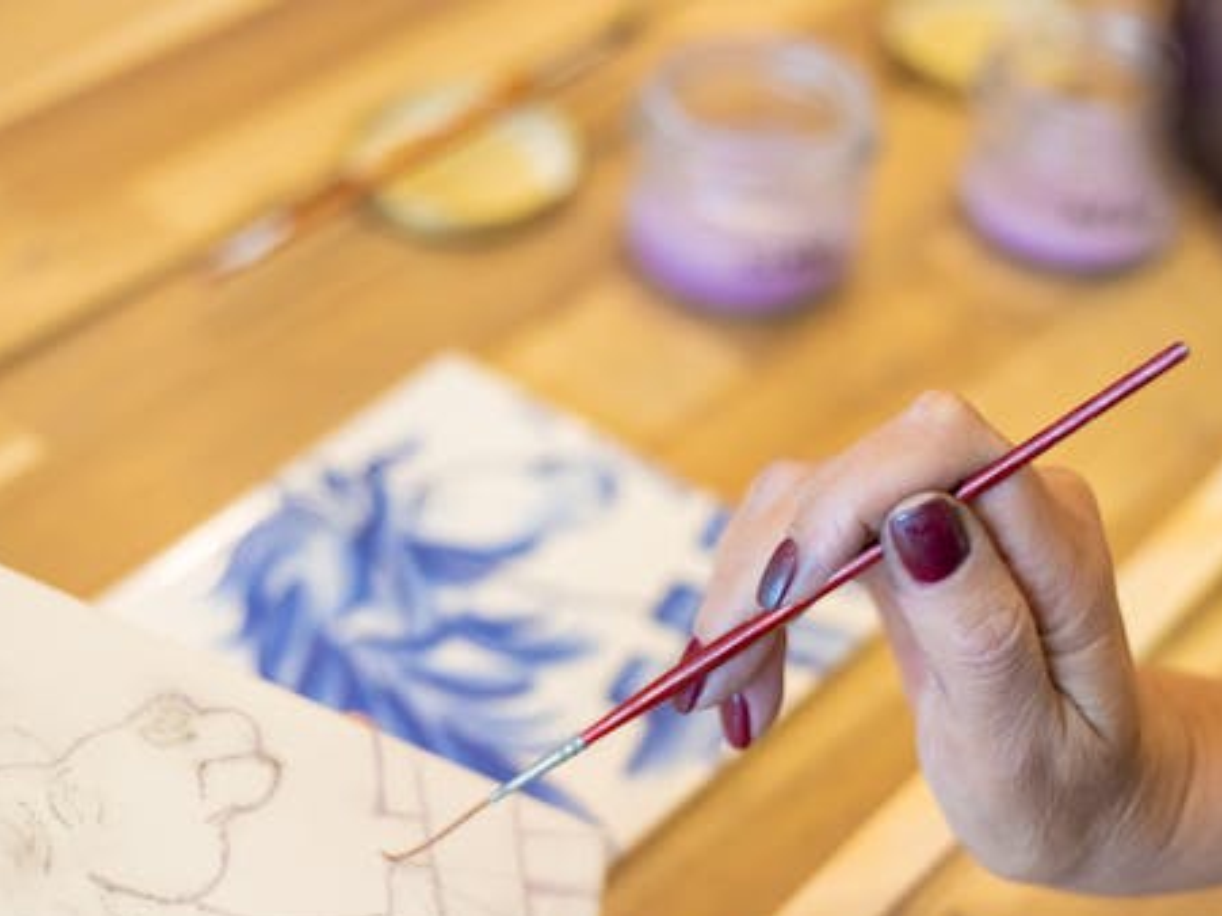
would the paint jar seen at x=749, y=172 be more than 3 cm across
Answer: Yes.
Which sits closer to the camera, the paint jar seen at x=749, y=172 or the paintbrush seen at x=792, y=608, in this frame?
Answer: paintbrush
How far away does the jar lid seen at x=470, y=166 sit from the point where this was shot, in cm?
Answer: 82.4
In the real world, how long is the jar lid seen at x=470, y=166, in cm?
Answer: 6.3
Length of the paintbrush seen at x=792, y=608, in cm?
Answer: 18.4
